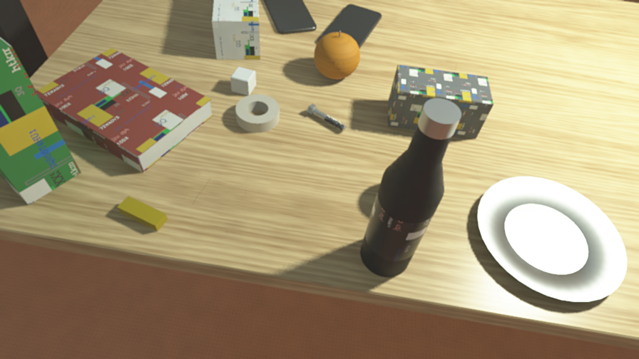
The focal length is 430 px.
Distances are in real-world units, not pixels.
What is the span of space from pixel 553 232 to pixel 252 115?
1.436 feet

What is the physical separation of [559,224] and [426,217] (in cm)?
26.4

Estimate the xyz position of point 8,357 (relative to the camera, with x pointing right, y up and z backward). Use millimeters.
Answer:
(-832, -477, -1141)

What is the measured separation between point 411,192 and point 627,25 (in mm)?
856

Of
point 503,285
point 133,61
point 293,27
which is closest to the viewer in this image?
point 503,285

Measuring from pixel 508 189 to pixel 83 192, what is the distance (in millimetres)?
554

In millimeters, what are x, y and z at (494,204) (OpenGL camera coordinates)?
(231, -32, -563)

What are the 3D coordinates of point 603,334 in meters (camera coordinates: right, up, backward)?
(0.318, -0.174, -0.478)

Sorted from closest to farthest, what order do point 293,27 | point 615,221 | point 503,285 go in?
point 503,285 < point 615,221 < point 293,27

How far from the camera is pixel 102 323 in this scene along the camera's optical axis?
121.6 centimetres

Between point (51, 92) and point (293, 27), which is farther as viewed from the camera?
point (293, 27)

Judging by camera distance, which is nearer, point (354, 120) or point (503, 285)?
point (503, 285)

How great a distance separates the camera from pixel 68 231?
501mm

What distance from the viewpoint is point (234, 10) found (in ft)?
2.284

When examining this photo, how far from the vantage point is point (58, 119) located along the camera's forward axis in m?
0.608

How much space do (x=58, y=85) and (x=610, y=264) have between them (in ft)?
2.528

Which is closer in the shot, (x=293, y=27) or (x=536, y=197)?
(x=536, y=197)

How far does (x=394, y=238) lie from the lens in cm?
43.2

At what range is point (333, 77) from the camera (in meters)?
0.697

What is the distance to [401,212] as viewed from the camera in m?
0.398

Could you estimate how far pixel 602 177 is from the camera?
2.051ft

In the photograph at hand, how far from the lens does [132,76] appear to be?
2.090ft

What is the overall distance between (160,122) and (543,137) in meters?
0.576
